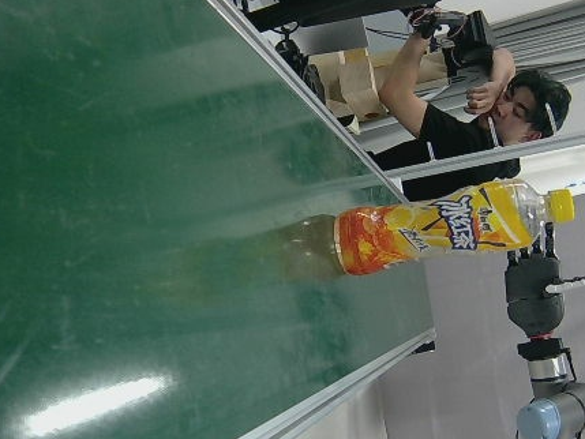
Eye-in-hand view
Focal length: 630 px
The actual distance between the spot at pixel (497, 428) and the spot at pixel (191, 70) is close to 144.4 cm.
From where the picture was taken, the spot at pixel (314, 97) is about 61.8 cm away.
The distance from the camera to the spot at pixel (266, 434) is 34.7 cm.
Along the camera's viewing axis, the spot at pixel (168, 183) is 29.4 cm out.
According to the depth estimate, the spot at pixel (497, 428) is 152.8 cm from the camera.
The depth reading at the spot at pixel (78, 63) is 24.6 cm.
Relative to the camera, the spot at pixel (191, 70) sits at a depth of 34.7 cm.
